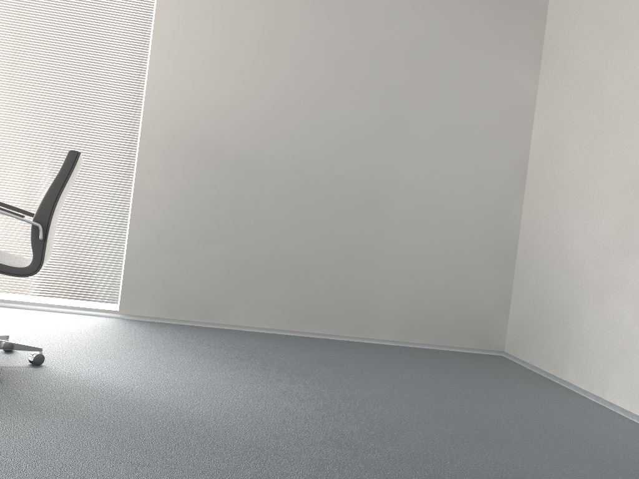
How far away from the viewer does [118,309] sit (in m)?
4.22

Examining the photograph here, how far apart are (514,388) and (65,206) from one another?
11.2 ft

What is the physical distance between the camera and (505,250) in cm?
457

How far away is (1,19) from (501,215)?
4109mm

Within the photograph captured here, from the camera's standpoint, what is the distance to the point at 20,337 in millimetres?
3190

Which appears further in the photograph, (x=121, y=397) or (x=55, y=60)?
(x=55, y=60)

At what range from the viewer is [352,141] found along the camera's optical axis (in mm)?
4369

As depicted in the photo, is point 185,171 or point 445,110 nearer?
point 185,171

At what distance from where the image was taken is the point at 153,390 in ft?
8.29

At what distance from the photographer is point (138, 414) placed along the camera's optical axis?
2.21m

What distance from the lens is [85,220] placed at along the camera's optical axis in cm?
416

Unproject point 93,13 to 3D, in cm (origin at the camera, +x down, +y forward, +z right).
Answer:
(-169, 414, -169)

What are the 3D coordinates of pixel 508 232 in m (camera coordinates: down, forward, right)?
(-0.05, 4.57, 1.56)

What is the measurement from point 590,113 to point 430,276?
166 centimetres

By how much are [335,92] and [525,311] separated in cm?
228

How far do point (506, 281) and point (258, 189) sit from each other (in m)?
2.17

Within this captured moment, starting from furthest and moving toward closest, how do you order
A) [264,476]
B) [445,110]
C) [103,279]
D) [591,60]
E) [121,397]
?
1. [445,110]
2. [103,279]
3. [591,60]
4. [121,397]
5. [264,476]

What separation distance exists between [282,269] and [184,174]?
1036mm

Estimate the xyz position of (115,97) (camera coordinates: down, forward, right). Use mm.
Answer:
(-1071, 4175, -1542)

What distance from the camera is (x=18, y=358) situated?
2764mm

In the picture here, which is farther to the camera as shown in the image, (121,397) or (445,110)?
(445,110)

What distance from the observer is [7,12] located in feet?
13.3

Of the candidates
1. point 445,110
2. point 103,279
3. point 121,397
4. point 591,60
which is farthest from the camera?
point 445,110
